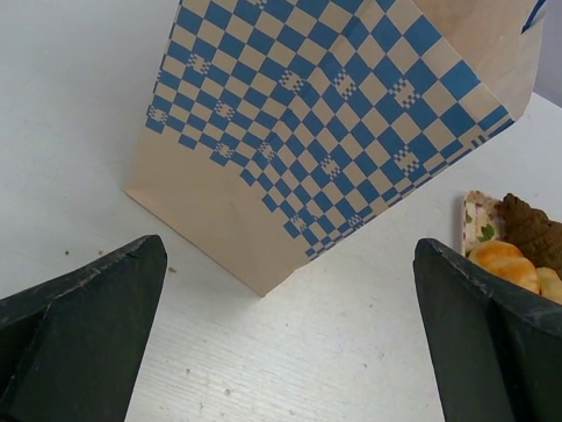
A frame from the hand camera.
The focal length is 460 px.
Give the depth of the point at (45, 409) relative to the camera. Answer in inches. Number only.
3.4
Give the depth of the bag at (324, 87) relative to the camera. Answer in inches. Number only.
9.0
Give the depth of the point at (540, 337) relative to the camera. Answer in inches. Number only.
2.8
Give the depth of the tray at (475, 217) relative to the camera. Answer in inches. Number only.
20.8
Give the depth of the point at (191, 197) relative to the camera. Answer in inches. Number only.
13.8
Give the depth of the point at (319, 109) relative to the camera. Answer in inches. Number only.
9.4
